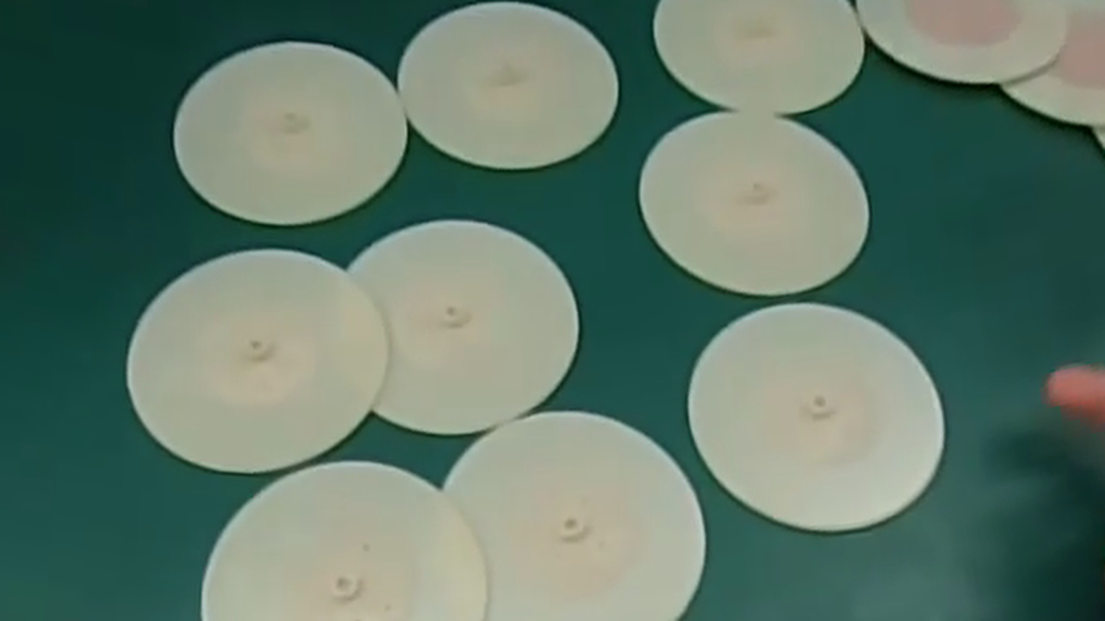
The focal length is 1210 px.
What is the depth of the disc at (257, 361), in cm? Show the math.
Edge pixels: (126, 361), (387, 361)
Physical size ≈ 9.0 cm
Size in the image = 387 − 126 = 261 px
Distance from the camera = focal length × physical size / size in the image = 1210 × 9.0 / 261 = 41.7 cm
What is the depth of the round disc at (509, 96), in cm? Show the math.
Edge pixels: (397, 85), (619, 85)
Physical size ≈ 9.0 cm
Size in the image = 619 − 397 = 222 px
Distance from the camera = focal length × physical size / size in the image = 1210 × 9.0 / 222 = 49.1 cm
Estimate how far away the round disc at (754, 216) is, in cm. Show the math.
Edge pixels: (639, 203), (869, 203)
Physical size ≈ 8.9 cm
Size in the image = 869 − 639 = 230 px
Distance from the camera = focal length × physical size / size in the image = 1210 × 8.9 / 230 = 46.8 cm
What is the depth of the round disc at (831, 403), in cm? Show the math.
Edge pixels: (688, 420), (945, 420)
Physical size ≈ 8.9 cm
Size in the image = 945 − 688 = 257 px
Distance from the camera = focal length × physical size / size in the image = 1210 × 8.9 / 257 = 41.9 cm
